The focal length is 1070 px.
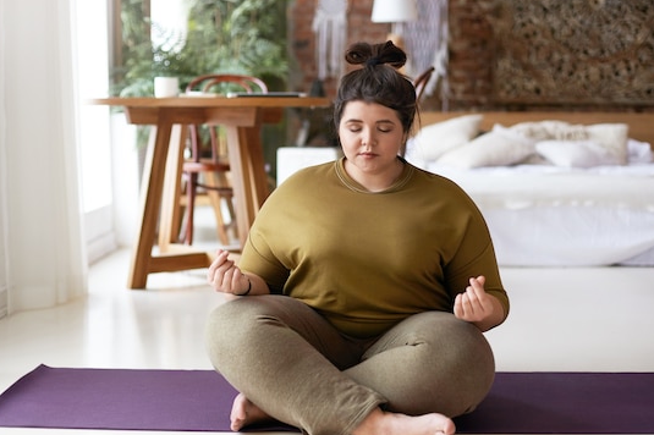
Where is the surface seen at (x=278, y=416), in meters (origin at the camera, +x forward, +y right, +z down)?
(2.29, -0.10, 0.43)

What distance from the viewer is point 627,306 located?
3937 millimetres

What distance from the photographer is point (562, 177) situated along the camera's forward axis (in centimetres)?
502

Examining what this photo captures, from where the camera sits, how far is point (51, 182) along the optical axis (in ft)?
12.5

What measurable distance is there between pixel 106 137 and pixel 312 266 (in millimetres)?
3223

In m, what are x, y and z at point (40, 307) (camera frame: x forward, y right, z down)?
(3.83, -1.02, 0.32)

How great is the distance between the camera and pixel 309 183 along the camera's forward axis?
2.52 meters

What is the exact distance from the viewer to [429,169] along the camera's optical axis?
18.1ft

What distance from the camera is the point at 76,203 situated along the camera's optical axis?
3983mm

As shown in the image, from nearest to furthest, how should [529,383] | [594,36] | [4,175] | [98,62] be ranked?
[529,383] → [4,175] → [98,62] → [594,36]

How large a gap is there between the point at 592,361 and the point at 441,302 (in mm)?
789

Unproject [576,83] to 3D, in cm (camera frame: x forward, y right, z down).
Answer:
(710, 167, -89)

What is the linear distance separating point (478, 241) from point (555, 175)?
2756 millimetres

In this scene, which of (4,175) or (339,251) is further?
(4,175)

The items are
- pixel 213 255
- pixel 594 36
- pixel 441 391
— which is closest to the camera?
pixel 441 391

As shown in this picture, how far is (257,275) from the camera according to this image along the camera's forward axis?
251cm

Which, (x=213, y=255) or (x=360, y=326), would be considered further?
(x=213, y=255)

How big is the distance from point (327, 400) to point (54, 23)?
83.4 inches

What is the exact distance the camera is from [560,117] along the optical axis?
6.94 m

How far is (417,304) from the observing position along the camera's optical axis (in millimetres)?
2459

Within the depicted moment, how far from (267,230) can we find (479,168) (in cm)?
324

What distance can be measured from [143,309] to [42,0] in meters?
1.13
